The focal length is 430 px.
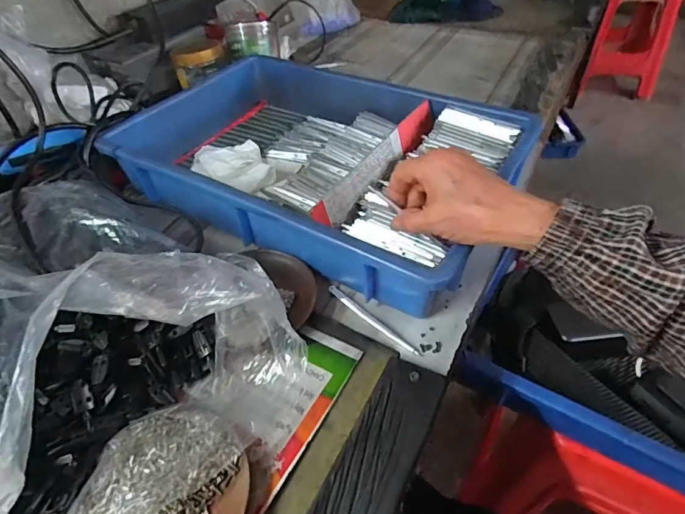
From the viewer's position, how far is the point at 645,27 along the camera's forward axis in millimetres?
1951

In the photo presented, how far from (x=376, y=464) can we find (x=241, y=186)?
344 mm

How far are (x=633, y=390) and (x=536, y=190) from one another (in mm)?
1389

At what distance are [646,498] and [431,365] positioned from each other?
271 mm

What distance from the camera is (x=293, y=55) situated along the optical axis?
852 millimetres

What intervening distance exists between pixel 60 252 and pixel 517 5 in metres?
1.098

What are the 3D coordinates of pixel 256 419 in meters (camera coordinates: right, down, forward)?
(-0.065, 0.122, 0.327)

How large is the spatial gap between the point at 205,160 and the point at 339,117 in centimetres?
20.5

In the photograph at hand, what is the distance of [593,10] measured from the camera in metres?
0.975

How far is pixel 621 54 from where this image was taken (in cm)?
212.8

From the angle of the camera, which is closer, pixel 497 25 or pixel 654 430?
pixel 654 430

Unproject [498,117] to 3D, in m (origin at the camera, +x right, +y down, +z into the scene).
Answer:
(0.182, -0.162, 0.505)

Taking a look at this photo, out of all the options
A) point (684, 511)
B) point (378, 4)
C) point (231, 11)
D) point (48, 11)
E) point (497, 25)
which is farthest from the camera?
point (378, 4)

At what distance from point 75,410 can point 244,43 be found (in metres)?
0.558

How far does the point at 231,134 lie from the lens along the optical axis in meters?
0.624

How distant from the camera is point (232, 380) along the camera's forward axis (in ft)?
1.148

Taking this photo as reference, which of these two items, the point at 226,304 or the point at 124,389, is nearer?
the point at 226,304

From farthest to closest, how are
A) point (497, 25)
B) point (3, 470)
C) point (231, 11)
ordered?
point (497, 25)
point (231, 11)
point (3, 470)

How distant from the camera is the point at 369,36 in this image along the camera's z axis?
89.9 centimetres

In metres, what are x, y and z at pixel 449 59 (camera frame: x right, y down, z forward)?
(0.204, -0.375, 0.827)

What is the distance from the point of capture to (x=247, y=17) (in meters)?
0.723

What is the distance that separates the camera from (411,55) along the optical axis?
2.728ft

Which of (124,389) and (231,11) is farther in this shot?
(231,11)
